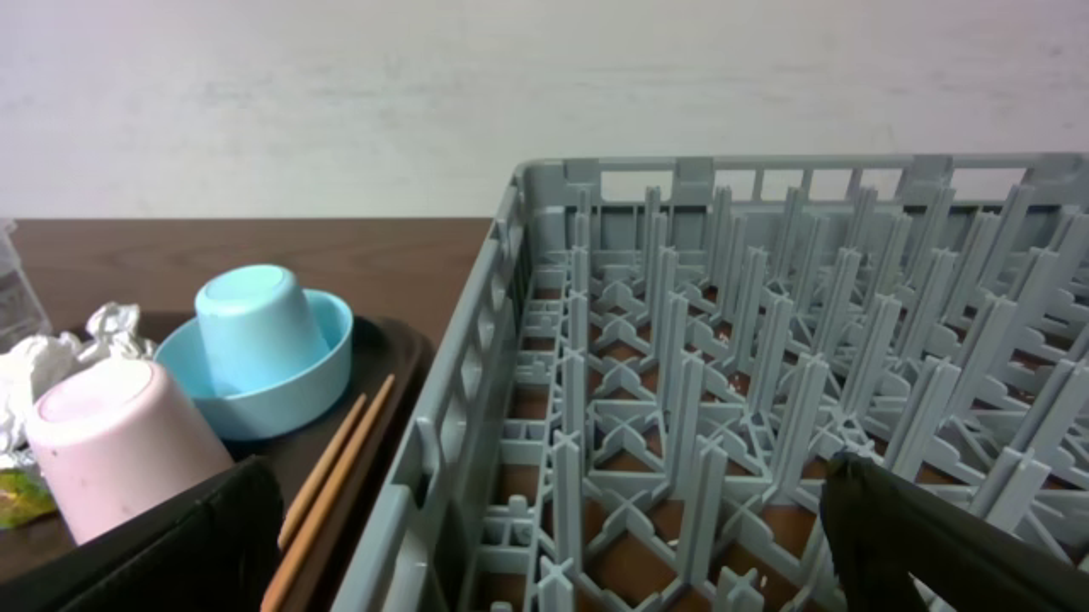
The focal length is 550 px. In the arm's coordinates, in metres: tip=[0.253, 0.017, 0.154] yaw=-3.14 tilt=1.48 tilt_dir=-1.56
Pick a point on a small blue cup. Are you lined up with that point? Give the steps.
Small blue cup: pixel (256, 315)
Spot straight below the gripper: below the image
Offset right in the image ~ -0.164 m
Offset up in the image ~ 0.196 m
Image right, in the arm's axes = (cos(yaw), sin(yaw)) = (cos(-3.14), sin(-3.14)) = (-1.000, -0.002)
Image up, in the arm's axes = (-sin(yaw), cos(yaw)) = (0.002, -1.000)
Move = offset right * image right + offset up * image up = -0.164 * (-1.000, -0.002) + 0.196 * (0.002, -1.000) = (0.164, -0.196) m
New position = tip + move = (0.253, 0.017) + (0.164, -0.196) = (0.417, -0.179) m
Distance to move = sqrt(0.164**2 + (-0.196)**2) = 0.256 m
Lined up (within 0.02 m)? 0.256 >= 0.02, so no
